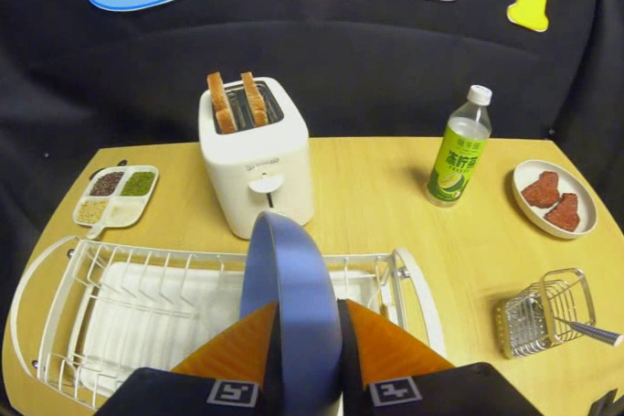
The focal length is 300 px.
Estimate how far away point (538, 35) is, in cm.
49.6
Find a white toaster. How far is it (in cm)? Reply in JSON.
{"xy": [255, 155], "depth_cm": 30.5}
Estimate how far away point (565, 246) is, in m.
0.360
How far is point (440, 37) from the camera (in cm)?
50.2
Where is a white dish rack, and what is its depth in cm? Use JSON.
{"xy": [145, 302], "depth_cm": 30.9}
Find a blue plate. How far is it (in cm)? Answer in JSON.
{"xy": [288, 242], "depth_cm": 14.2}
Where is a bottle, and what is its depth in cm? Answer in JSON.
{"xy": [470, 128], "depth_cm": 34.7}
